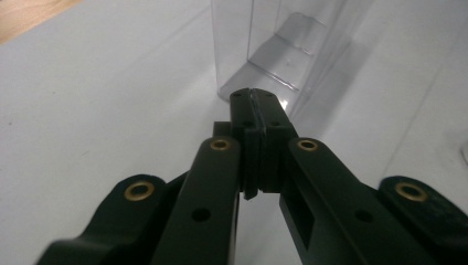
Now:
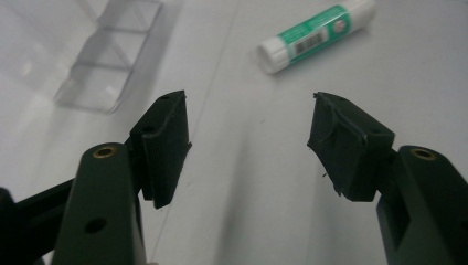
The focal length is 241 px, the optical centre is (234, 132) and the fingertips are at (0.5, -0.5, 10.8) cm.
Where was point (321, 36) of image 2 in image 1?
out of view
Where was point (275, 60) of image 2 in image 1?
out of view
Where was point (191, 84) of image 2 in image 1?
[373, 139]
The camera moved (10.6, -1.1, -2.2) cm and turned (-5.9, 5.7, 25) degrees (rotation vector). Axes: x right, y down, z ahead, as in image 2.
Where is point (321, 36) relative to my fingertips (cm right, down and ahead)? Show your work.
Same point in image 1: out of view, so can't triangulate
Depth: about 18.0 cm
Right of the camera = (x - centre x) * depth / focal length = (321 - 234) * 18.0 / 241 = 6.5 cm
Down from the camera = (y - centre y) * depth / focal length = (36 - 132) * 18.0 / 241 = -7.2 cm
From the fingertips = (right, down, depth) - fingertips = (6.5, -7.2, 18.0) - (0.5, -0.5, 10.8) = (6.0, -6.7, 7.2) cm
Would the fingertips close on that exact spot? no
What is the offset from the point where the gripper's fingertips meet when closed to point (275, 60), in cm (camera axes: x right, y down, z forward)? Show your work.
Same point in image 1: out of view, so can't triangulate
Depth: about 17.7 cm
Right of the camera = (x - centre x) * depth / focal length = (275 - 234) * 17.7 / 241 = 3.0 cm
Down from the camera = (y - centre y) * depth / focal length = (60 - 132) * 17.7 / 241 = -5.3 cm
From the fingertips = (right, down, depth) - fingertips = (3.0, -5.3, 17.7) - (0.5, -0.5, 10.8) = (2.5, -4.8, 6.9) cm
Would the fingertips close on that exact spot? no
